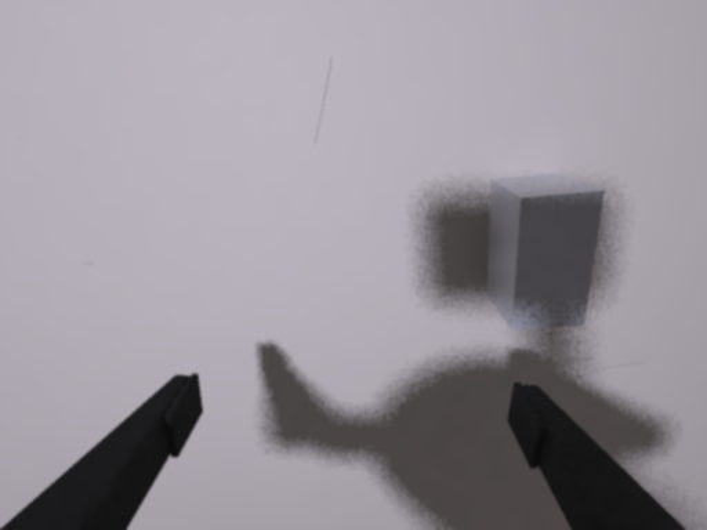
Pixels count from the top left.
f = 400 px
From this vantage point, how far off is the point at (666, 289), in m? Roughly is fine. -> It's roughly 0.15 meters from the lens.
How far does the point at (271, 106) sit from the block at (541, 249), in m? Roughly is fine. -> Roughly 0.09 meters.
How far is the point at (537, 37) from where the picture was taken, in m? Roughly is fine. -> Somewhere near 0.12 meters.
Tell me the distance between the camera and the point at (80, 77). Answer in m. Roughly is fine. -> The depth is 0.12 meters.
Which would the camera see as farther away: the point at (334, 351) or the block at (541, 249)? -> I think the point at (334, 351).
